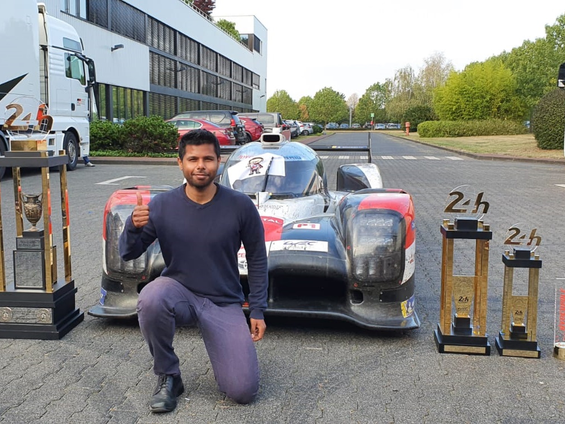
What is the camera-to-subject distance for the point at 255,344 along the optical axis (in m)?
4.30

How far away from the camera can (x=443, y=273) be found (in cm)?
413

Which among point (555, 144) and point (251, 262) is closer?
point (251, 262)

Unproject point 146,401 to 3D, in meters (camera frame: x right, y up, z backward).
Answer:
(-0.76, -1.06, -3.36)

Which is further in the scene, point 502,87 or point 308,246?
point 502,87

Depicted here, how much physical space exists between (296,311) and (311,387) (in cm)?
70

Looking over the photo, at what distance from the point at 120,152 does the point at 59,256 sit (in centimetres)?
1480

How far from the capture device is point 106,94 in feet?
100

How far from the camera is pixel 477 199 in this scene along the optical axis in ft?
13.4

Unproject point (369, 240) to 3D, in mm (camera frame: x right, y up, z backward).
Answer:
(621, -203, -4301)

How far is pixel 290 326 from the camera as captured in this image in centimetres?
461

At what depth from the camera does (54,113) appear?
1567 centimetres

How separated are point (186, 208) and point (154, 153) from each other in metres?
18.3

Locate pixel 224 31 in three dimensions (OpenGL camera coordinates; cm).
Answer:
(-562, 1763, -5881)

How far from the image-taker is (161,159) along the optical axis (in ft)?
64.0

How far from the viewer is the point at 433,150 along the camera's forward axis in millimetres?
32362

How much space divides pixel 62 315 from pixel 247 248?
5.55ft

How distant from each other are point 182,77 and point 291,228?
42158 mm

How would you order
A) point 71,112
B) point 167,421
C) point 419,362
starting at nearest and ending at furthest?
1. point 167,421
2. point 419,362
3. point 71,112

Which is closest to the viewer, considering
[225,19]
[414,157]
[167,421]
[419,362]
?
[167,421]

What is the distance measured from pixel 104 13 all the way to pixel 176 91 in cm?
1273

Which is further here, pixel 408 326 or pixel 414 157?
pixel 414 157

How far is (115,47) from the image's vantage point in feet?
101
